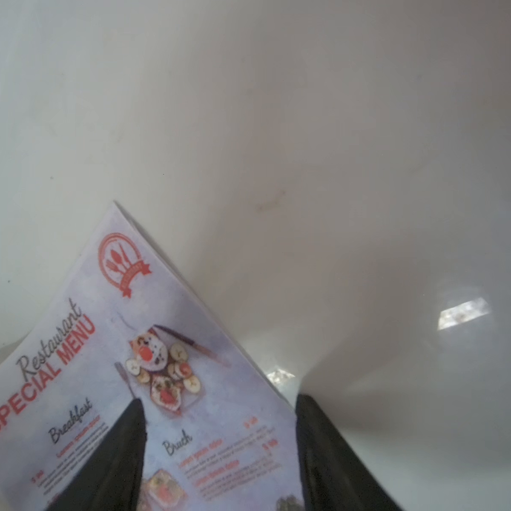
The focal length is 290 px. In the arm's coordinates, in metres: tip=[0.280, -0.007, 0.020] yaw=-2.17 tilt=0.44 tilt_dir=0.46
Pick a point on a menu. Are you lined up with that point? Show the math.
Menu: pixel (124, 337)
Where the gripper would land: (233, 397)
Error right in the picture ≈ -0.046 m
Error up in the picture ≈ 0.012 m
Picture right, in the arm's axes = (cos(yaw), sin(yaw)) = (cos(-2.17), sin(-2.17)) = (-0.564, -0.826)
Picture up, in the arm's axes = (-sin(yaw), cos(yaw)) = (0.826, -0.564)
Move = error right × picture right + error up × picture up = -0.046 × (-0.564, -0.826) + 0.012 × (0.826, -0.564) = (0.036, 0.031) m
Goal = tip + move = (0.280, -0.007) + (0.036, 0.031) = (0.316, 0.024) m
Distance to move = √(0.036² + 0.031²) = 0.048 m
Lined up (within 0.02 m)? 0.048 ≥ 0.02, so no
